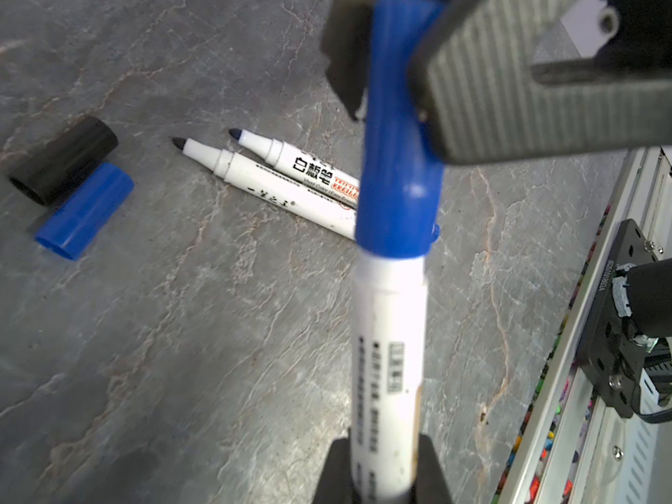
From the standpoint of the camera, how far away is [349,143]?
219 mm

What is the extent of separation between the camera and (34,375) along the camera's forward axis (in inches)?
5.20

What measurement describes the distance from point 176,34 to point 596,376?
0.347m

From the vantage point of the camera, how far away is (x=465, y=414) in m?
0.208

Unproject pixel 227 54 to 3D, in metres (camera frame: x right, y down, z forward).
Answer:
(-0.054, -0.095, 0.196)

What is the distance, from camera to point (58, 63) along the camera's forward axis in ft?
0.524

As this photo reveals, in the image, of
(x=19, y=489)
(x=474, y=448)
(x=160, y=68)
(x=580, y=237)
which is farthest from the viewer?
(x=580, y=237)

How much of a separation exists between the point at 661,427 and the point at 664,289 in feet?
0.410

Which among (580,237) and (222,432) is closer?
(222,432)

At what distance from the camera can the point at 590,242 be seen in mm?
323

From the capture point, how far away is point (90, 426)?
135mm

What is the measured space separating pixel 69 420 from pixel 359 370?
0.399 feet

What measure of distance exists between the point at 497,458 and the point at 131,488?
18.7cm

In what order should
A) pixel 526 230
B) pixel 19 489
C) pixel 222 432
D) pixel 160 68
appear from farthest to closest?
pixel 526 230 → pixel 160 68 → pixel 222 432 → pixel 19 489

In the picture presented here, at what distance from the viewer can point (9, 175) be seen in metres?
0.143

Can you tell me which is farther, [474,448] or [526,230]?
[526,230]

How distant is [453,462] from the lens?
0.197m

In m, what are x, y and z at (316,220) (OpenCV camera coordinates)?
(-0.008, -0.015, 0.185)

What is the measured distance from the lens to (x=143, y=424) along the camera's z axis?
0.142 meters

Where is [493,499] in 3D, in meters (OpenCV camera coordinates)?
(0.095, 0.138, 0.213)

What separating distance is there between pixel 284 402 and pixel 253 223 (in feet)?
0.254

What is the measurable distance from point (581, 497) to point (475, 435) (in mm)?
109
